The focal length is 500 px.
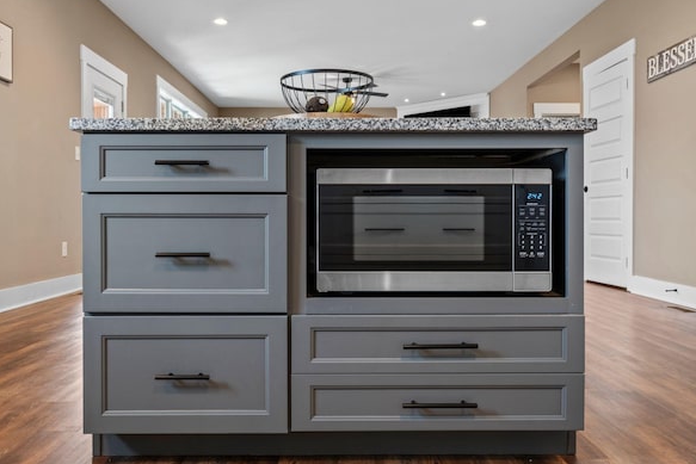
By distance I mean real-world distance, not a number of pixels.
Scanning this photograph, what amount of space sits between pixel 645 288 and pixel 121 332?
401 centimetres

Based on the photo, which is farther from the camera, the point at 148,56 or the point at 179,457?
the point at 148,56

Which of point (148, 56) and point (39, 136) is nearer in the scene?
point (39, 136)

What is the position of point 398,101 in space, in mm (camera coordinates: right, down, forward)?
(891, -2317, 8895)

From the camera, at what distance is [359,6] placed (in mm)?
4716

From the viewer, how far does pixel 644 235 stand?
4000mm

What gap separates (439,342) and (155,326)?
67 centimetres

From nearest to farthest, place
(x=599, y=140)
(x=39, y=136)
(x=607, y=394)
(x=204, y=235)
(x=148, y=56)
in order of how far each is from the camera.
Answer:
(x=204, y=235), (x=607, y=394), (x=39, y=136), (x=599, y=140), (x=148, y=56)

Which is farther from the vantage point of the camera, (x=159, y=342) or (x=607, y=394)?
(x=607, y=394)

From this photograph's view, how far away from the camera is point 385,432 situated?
1.25m

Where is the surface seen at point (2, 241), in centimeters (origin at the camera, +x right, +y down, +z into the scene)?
(-223, 6, 322)

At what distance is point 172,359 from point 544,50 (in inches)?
241

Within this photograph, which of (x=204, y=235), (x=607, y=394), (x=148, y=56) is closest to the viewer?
(x=204, y=235)

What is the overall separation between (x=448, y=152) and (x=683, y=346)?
1812 mm

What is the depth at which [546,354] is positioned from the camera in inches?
47.4

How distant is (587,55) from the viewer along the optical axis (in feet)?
16.1

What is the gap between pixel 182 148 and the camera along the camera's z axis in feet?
3.82

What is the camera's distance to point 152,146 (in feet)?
3.81

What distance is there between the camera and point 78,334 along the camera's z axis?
101 inches

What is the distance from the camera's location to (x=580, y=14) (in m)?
4.96

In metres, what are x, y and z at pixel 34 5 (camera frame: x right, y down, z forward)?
(-2.24, -1.62, 3.53)

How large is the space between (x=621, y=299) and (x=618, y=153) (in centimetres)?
136

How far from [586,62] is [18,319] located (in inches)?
205
